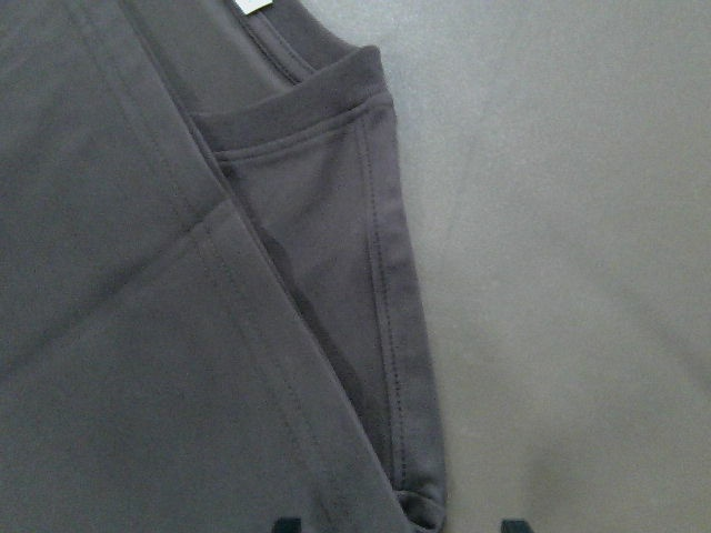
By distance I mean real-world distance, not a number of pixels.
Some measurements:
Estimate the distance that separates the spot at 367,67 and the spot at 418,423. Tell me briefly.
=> Around 12.5 cm, point to point.
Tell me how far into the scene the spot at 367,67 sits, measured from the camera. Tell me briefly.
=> About 18.6 cm from the camera.
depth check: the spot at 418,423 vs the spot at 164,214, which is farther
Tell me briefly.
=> I'd go with the spot at 164,214.
